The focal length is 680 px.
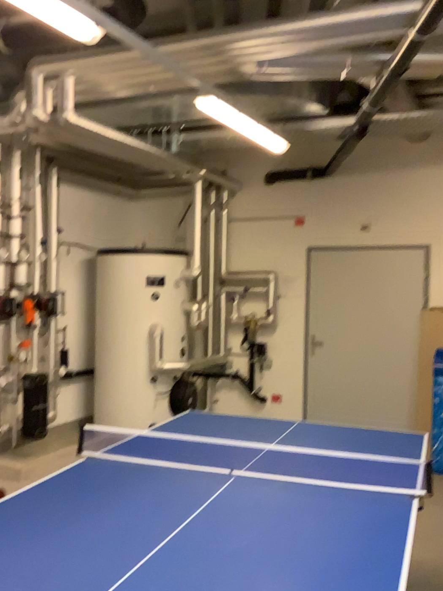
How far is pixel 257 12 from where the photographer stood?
13.1 ft

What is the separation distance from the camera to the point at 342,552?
2.14m

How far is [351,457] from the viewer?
2.86 m

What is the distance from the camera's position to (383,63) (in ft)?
13.7

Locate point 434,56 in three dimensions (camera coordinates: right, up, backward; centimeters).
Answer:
(131, 146, -423)

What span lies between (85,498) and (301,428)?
100cm

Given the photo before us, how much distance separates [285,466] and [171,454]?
1.72ft

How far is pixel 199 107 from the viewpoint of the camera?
4.45m

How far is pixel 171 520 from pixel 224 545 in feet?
0.95

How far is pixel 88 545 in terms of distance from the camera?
7.10 ft

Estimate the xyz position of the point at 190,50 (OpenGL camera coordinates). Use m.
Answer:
(-0.18, 1.41, -3.94)

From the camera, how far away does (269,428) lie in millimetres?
3096

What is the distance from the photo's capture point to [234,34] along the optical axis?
13.0 feet

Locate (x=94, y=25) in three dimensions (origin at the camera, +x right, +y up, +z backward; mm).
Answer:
(-595, 1270, -3193)

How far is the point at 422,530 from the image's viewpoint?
14.9 ft
